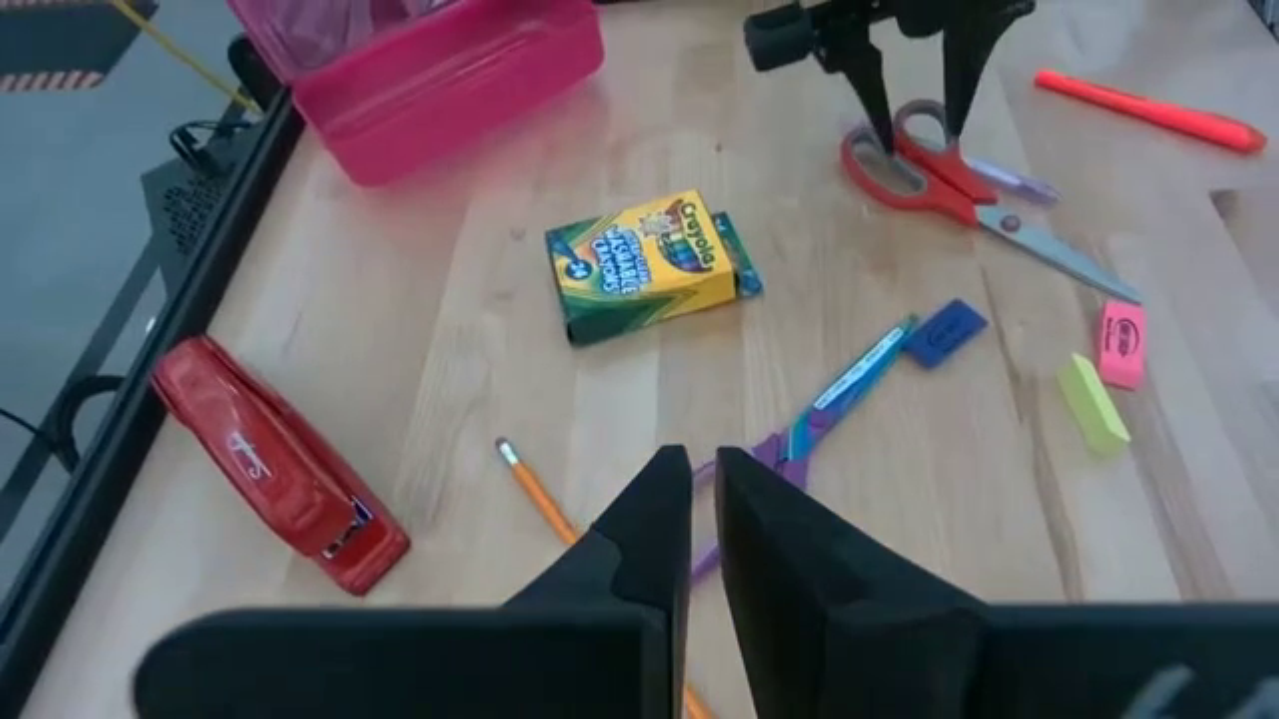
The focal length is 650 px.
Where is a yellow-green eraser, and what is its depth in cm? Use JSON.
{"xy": [1090, 402], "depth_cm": 30.5}
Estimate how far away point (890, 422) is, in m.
0.33
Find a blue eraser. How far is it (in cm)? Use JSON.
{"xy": [956, 322], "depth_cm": 34.5}
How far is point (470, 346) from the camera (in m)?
0.38
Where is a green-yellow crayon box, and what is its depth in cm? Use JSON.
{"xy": [650, 262], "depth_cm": 36.5}
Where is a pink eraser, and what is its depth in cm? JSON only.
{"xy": [1122, 338], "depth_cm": 32.9}
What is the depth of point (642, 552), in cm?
6.9
